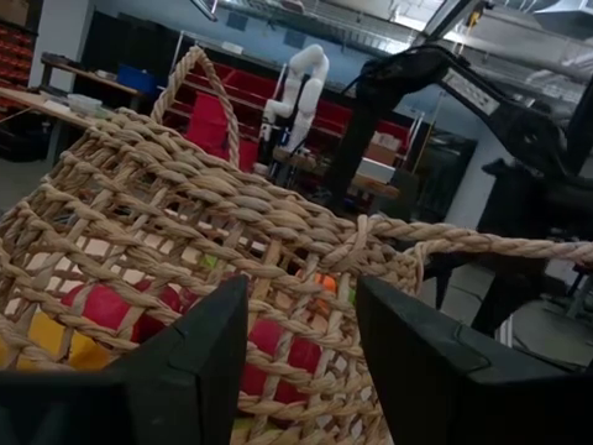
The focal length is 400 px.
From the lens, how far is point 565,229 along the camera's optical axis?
1.687 ft

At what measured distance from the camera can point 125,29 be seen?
4088mm

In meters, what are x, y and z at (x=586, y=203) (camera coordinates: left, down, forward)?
(-0.340, -0.022, 0.489)

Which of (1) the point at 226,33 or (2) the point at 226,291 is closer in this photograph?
(2) the point at 226,291

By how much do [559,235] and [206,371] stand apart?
1.882ft

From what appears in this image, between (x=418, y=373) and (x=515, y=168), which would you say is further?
(x=515, y=168)

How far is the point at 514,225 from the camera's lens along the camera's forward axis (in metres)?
0.52

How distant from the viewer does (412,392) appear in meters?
0.08

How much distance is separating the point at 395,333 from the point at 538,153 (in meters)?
0.53

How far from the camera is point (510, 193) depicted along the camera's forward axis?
539mm

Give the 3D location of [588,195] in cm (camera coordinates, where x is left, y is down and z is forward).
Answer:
(-34.3, -3.1, 49.0)

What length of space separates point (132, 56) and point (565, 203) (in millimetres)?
4478

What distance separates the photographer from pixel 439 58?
605mm

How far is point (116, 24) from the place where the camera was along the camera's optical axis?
4088 millimetres

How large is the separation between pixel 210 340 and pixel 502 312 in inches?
23.83

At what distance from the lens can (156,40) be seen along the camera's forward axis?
4103 mm

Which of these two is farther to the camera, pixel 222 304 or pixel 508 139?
pixel 508 139
